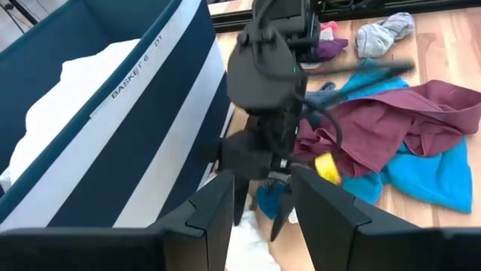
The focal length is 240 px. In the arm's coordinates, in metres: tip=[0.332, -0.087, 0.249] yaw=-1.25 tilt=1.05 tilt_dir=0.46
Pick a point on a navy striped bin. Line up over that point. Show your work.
Navy striped bin: pixel (119, 169)
Going straight down, the gripper lands: below the image
Error right in the image ~ -0.153 m
Error up in the image ~ 0.072 m
Image right, in the arm's axes = (cos(yaw), sin(yaw)) = (cos(-1.25), sin(-1.25)) = (0.315, -0.949)
Image up, in the arm's axes = (-sin(yaw), cos(yaw)) = (0.949, 0.315)
Move = error right * image right + error up * image up = -0.153 * (0.315, -0.949) + 0.072 * (0.949, 0.315) = (0.020, 0.168) m
New position = tip + move = (0.332, -0.087) + (0.020, 0.168) = (0.352, 0.081) m
Distance to move = sqrt(0.020**2 + 0.168**2) = 0.169 m
Lined up to begin with (within 0.02 m)? 0.169 >= 0.02, so no
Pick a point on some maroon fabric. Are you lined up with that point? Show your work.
Maroon fabric: pixel (423, 115)
Going straight down, the gripper lands: below the image
Error right in the image ~ 0.196 m
Error up in the image ~ 0.176 m
Image right, in the arm's axes = (cos(yaw), sin(yaw)) = (cos(-1.25), sin(-1.25)) = (0.315, -0.949)
Image up, in the arm's axes = (-sin(yaw), cos(yaw)) = (0.949, 0.315)
Move = error right * image right + error up * image up = 0.196 * (0.315, -0.949) + 0.176 * (0.949, 0.315) = (0.229, -0.131) m
New position = tip + move = (0.332, -0.087) + (0.229, -0.131) = (0.561, -0.218) m
Distance to move = sqrt(0.229**2 + (-0.131)**2) = 0.264 m
Lined up (within 0.02 m)? 0.264 >= 0.02, so no
